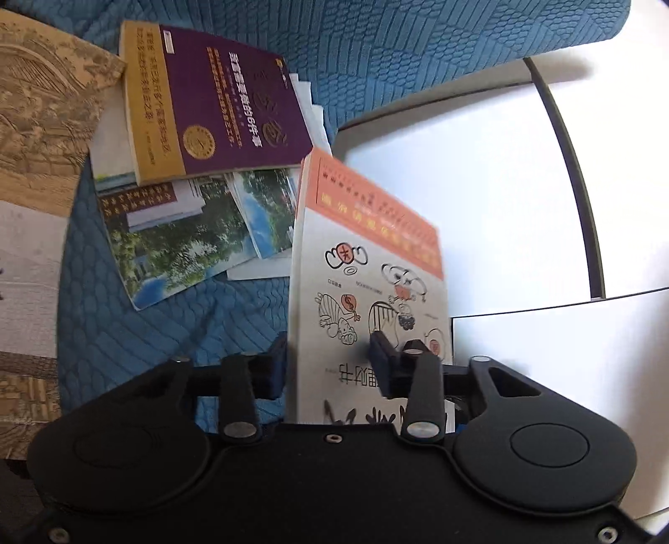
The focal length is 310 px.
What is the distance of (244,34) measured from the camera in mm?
273

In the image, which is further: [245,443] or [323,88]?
[323,88]

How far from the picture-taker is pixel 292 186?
12.29 inches

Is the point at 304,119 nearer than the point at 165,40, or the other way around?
the point at 165,40

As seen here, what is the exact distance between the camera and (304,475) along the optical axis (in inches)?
1.88

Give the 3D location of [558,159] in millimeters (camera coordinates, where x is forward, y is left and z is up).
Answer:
(354, -331, 153)

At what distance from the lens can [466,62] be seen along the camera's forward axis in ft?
1.136

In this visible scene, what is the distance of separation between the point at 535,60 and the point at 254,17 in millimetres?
451

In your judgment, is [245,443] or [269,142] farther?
[269,142]

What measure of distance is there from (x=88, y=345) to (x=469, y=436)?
0.184 m

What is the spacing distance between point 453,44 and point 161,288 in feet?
1.434

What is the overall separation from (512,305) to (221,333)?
37.3cm

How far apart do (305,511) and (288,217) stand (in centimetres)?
27.7

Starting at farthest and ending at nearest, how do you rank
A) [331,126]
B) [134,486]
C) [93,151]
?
[331,126] → [93,151] → [134,486]

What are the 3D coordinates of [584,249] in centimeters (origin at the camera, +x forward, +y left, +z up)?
(33.4, -35.1, 2.0)

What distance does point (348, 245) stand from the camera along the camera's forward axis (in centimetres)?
16.7

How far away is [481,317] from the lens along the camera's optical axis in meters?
0.405

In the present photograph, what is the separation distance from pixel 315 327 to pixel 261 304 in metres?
0.131

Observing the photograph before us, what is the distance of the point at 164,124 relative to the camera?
7.41 inches

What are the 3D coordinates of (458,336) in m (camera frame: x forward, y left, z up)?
(0.418, -0.179, -0.105)

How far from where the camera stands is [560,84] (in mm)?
344

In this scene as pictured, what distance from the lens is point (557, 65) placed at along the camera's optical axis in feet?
1.126

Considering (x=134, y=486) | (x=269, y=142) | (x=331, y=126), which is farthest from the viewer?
(x=331, y=126)
